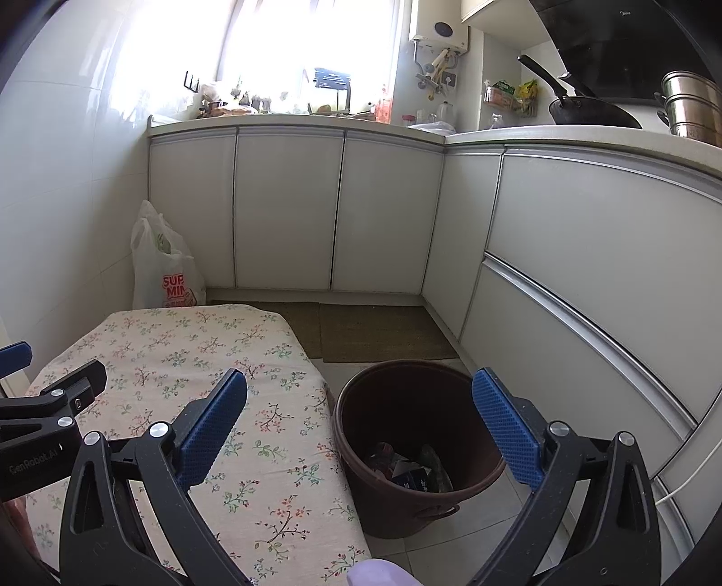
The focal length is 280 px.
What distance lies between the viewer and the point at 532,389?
1.754 ft

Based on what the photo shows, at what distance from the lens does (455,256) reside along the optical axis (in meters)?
0.942

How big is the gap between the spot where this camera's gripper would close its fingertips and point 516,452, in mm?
79

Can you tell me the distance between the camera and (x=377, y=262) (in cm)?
114.4

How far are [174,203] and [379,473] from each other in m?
1.129

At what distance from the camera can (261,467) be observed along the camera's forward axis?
27.5 cm

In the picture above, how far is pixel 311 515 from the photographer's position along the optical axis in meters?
0.228

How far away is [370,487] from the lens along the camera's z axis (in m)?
0.265

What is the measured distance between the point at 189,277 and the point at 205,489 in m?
0.866

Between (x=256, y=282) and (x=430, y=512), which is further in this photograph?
(x=256, y=282)

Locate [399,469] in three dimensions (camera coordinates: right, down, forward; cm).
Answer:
(7.0, 32.7, 44.1)

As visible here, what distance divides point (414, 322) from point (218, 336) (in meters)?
0.839

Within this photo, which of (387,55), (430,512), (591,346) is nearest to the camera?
(430,512)

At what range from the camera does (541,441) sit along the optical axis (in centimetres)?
6.0

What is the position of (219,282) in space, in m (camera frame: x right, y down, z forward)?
(-0.594, -0.050, 1.063)

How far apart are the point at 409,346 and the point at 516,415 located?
948 millimetres

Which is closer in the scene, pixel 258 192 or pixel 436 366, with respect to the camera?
pixel 436 366

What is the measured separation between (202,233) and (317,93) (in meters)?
0.901

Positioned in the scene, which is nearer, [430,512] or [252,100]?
[430,512]

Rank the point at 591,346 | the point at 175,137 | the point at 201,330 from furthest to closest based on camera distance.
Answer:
the point at 175,137 → the point at 201,330 → the point at 591,346

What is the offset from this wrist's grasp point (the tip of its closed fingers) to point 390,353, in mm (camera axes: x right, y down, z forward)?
(100, 171, 829)

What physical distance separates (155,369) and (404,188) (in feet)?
3.274

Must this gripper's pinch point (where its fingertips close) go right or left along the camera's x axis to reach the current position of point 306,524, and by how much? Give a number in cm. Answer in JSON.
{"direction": "left", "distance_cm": 6.0}

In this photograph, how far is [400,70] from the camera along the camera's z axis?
1.225 meters

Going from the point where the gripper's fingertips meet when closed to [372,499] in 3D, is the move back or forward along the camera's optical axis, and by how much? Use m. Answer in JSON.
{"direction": "forward", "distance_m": 0.147}

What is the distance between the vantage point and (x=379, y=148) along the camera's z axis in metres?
0.945

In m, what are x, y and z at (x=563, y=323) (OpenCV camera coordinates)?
(0.413, 0.060, 0.460)
